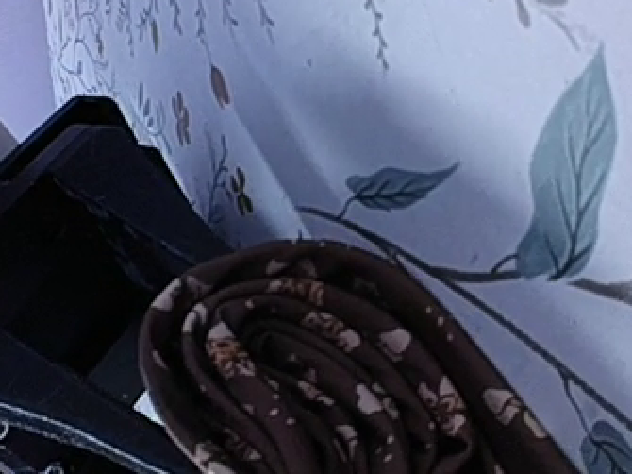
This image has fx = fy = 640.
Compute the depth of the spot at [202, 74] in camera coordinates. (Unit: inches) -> It's about 6.4 in away.
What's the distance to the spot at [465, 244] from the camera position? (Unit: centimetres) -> Depth: 8.5 cm.
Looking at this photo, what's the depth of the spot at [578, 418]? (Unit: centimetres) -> Close to 7.3 cm.
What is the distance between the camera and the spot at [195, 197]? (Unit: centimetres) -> The depth is 19.4 cm.
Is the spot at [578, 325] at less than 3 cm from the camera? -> Nope.
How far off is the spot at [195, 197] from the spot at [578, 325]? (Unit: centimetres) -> Close to 14.3 cm.
